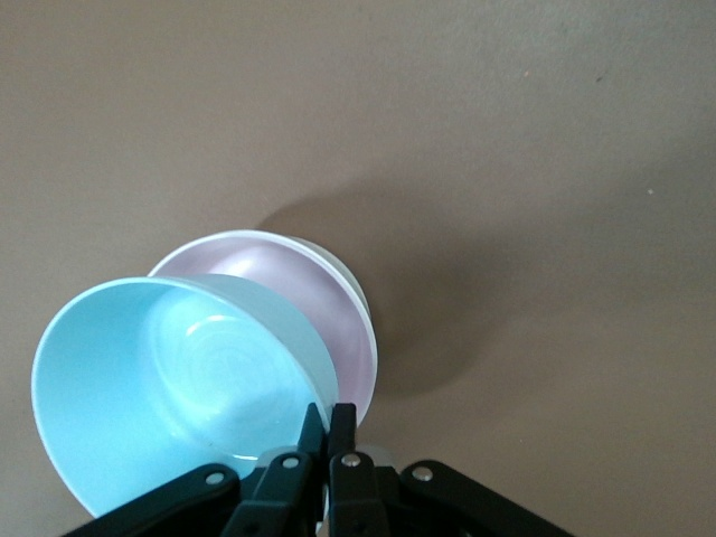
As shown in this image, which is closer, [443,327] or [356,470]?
[356,470]

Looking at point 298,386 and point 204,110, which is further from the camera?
point 204,110

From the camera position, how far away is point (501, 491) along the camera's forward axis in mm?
241

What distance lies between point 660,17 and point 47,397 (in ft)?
0.930

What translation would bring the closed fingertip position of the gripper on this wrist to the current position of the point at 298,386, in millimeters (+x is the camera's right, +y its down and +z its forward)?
(-16, -9, 24)

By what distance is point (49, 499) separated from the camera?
305 millimetres

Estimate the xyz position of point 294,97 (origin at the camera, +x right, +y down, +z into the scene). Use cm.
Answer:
(-3.4, -8.8, 22.0)

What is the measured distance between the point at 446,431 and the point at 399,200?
131 mm

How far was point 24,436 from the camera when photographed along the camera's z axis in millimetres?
298

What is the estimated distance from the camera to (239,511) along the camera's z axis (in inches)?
3.57

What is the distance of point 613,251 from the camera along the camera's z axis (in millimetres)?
205

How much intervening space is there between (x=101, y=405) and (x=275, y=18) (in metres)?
0.194

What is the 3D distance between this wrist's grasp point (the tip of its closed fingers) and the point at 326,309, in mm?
74

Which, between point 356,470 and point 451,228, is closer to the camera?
point 356,470

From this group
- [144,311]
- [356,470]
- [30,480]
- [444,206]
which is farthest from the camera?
[30,480]

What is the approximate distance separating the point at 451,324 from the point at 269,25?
17.9cm

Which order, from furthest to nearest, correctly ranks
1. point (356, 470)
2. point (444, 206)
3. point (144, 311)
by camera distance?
point (444, 206)
point (144, 311)
point (356, 470)

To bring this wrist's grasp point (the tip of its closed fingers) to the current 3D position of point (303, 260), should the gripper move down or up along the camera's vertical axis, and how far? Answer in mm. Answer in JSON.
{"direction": "up", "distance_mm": 65}

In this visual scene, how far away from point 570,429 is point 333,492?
6.97 inches

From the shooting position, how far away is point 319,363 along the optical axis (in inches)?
6.23

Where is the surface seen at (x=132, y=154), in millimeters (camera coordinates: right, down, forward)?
(-129, -65, 244)

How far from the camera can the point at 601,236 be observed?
20.5 centimetres

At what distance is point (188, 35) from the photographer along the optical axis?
22.5 cm

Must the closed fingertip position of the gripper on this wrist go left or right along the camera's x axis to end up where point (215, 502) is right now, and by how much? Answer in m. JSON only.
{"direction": "left", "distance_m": 0.024}

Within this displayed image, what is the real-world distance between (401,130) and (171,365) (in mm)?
153

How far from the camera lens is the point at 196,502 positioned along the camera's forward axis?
10.0cm

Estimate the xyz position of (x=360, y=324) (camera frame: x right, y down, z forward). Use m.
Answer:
(0.000, 0.028, 0.224)
